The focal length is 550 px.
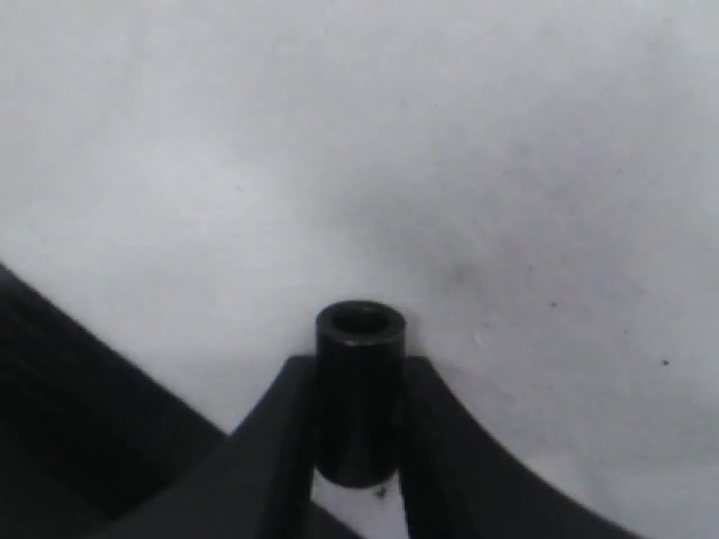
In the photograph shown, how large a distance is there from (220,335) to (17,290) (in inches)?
1.66

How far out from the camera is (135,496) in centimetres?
12.6

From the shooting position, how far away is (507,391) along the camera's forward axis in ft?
0.408

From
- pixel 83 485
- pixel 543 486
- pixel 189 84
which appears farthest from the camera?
pixel 83 485

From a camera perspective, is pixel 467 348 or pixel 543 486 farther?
pixel 467 348

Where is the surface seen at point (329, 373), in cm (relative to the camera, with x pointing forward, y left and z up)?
(10.5, 0.6, -2.4)

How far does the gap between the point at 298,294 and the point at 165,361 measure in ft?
0.113

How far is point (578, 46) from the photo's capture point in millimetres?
100

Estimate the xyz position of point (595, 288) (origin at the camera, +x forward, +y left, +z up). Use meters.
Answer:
(0.116, -0.049, -0.009)

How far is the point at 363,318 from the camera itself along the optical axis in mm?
114

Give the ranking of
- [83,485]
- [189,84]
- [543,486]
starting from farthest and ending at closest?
[83,485]
[189,84]
[543,486]

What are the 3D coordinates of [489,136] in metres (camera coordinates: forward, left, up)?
(0.106, -0.025, 0.021)

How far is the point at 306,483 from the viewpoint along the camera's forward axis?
0.333 ft

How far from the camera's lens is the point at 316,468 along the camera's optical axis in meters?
0.114

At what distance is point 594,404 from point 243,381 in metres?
0.079

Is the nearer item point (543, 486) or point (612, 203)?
point (543, 486)

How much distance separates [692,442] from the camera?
12.7 cm

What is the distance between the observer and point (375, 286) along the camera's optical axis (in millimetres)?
117

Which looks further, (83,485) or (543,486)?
(83,485)

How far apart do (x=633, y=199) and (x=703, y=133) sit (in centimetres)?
1.7

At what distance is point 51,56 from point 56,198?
27mm

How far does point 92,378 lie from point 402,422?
0.067 m

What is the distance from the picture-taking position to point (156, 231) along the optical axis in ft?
0.374
